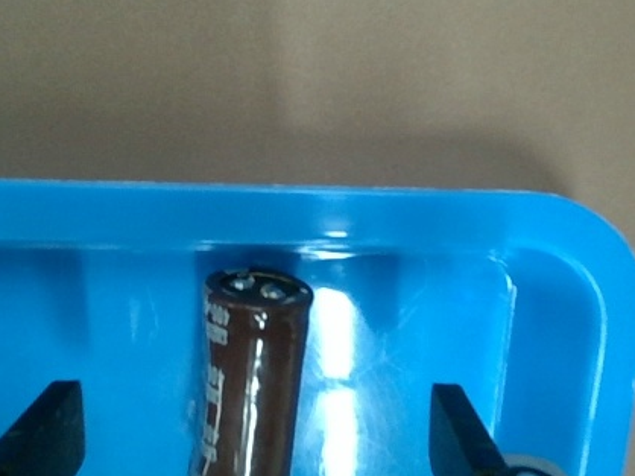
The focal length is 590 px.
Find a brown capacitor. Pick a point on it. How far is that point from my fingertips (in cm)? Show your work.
Where the fingertips would meet: pixel (256, 417), depth ~ 16.4 cm
Brown capacitor: pixel (254, 434), depth ~ 15.1 cm
Forward = object depth - fingertip depth = 15.1 - 16.4 = -1.3 cm
Right of the fingertips ~ 0.0 cm
Down from the fingertips ~ -0.1 cm
Straight-line distance = sqrt(forward**2 + right**2 + down**2) = sqrt((-1.3)**2 + 0.0**2 + (-0.1)**2) = 1.3 cm
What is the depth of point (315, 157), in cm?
17.0
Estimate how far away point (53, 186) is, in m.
0.134
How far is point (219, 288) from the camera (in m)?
0.153
